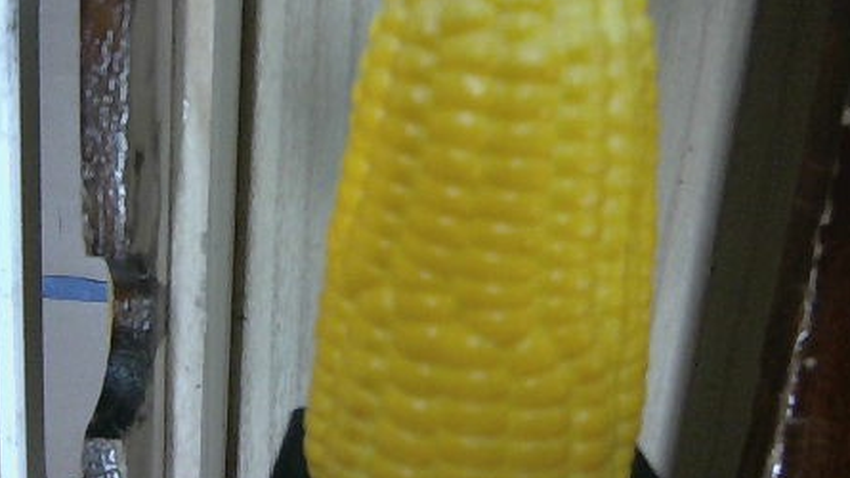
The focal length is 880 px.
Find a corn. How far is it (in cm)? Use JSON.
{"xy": [474, 415], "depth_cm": 11.5}
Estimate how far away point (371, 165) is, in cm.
11.8
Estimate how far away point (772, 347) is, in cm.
17.6
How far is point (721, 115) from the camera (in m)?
0.187
